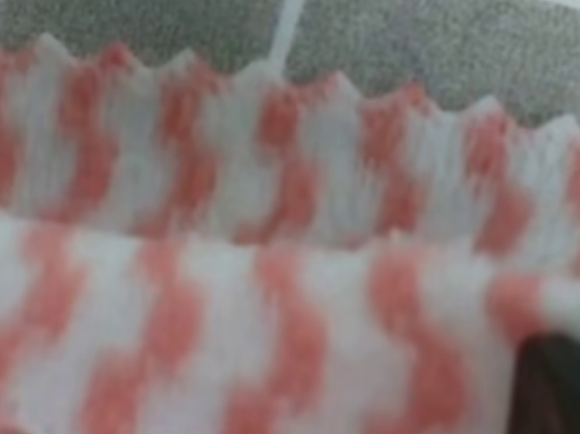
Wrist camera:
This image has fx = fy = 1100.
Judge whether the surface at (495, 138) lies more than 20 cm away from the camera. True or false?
False.
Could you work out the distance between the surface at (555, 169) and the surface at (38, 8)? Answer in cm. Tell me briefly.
Approximately 8.4 cm.
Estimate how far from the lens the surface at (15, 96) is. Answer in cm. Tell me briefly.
It's roughly 17.0 cm from the lens.
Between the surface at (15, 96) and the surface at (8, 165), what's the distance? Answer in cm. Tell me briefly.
approx 1.1 cm
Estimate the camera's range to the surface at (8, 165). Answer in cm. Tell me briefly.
I'd say 16.9 cm.
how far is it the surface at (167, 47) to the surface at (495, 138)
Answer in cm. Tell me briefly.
That's roughly 5.2 cm.
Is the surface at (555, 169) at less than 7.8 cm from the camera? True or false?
False.
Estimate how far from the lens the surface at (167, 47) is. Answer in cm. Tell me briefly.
The depth is 17.2 cm.
